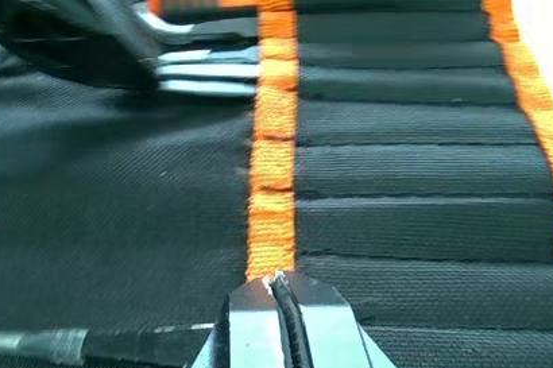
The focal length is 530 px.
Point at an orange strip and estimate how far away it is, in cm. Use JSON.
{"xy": [271, 163], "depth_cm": 13.2}
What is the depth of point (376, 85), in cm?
14.6
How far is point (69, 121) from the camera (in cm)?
14.7
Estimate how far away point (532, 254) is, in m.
0.113
